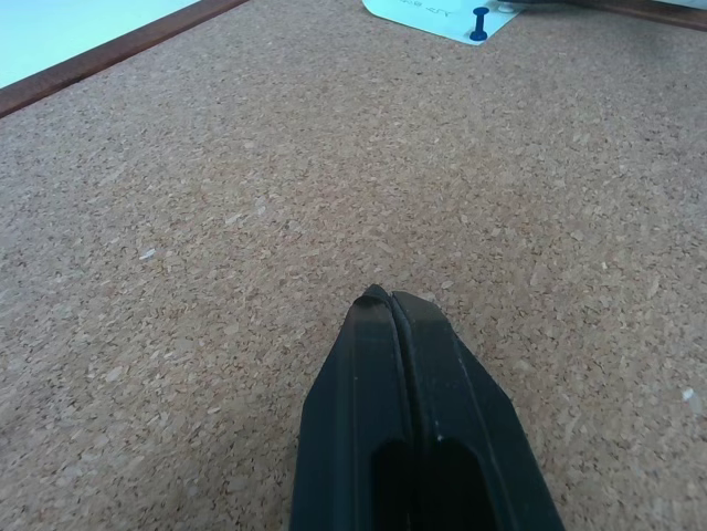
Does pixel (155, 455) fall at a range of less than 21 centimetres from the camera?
Yes.
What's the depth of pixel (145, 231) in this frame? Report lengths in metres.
0.129
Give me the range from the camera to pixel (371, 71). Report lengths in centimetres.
18.1
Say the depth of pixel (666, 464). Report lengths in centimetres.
8.6
